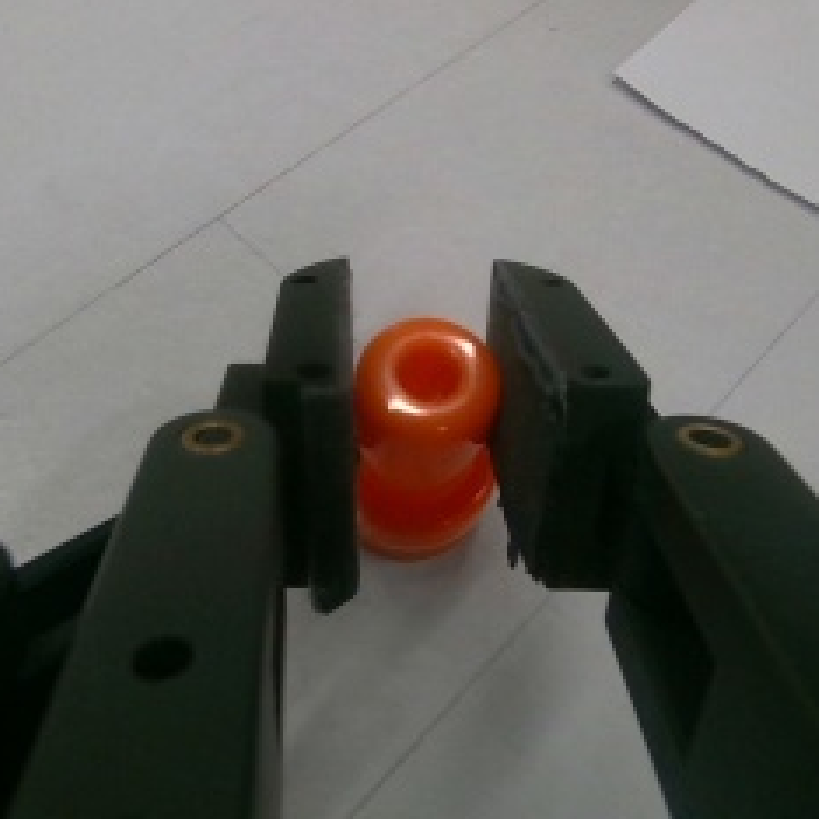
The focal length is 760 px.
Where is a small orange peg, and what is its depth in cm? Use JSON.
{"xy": [425, 369], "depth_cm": 10.4}
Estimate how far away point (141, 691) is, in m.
0.051
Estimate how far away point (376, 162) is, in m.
0.154
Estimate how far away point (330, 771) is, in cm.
10.2
